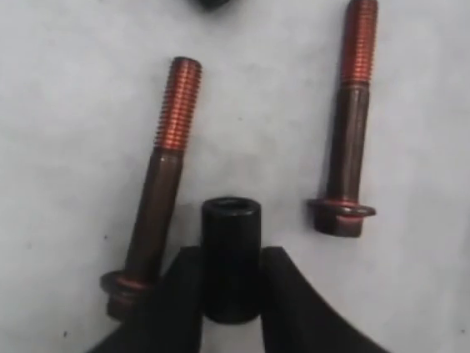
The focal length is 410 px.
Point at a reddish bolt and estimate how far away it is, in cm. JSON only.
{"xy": [155, 192], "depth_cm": 11.4}
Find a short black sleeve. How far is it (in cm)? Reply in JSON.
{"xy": [232, 233], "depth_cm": 10.4}
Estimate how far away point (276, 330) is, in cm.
9.4
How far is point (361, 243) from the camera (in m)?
0.143
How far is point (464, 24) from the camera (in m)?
0.144
